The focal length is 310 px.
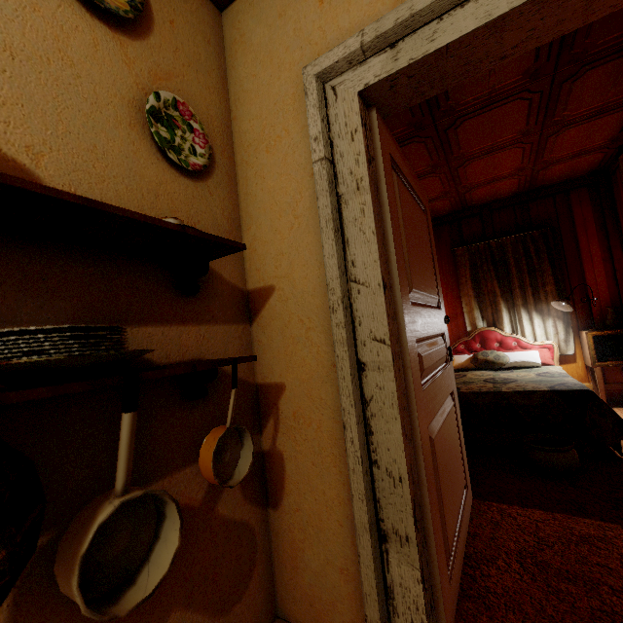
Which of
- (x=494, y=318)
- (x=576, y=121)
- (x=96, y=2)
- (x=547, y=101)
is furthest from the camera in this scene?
(x=494, y=318)

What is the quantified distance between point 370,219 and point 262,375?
82cm

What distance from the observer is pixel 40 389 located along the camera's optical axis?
57 cm

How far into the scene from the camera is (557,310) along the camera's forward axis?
4.13m

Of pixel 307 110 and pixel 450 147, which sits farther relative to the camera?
pixel 450 147

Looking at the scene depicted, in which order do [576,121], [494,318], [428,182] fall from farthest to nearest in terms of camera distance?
1. [494,318]
2. [428,182]
3. [576,121]

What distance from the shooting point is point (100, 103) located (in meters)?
1.02

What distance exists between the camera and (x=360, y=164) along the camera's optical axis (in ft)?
3.94

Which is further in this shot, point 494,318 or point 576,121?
point 494,318

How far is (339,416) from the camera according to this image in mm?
1230

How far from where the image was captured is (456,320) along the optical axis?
4.89 m

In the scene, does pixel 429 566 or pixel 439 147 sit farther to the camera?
pixel 439 147

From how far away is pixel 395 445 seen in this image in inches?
43.7

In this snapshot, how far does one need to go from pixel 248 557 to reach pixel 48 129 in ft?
5.41

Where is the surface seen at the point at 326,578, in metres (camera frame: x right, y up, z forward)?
(0.06, -1.07, 1.25)

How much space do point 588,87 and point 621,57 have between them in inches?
10.1

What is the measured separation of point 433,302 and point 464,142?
2092 mm

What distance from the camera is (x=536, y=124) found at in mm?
2877

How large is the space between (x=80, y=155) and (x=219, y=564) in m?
1.47

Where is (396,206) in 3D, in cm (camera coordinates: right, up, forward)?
(38, 46, 137)

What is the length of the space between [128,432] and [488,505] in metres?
2.25

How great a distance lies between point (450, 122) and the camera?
107 inches

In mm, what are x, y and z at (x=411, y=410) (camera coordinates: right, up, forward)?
(383, -380, 1197)
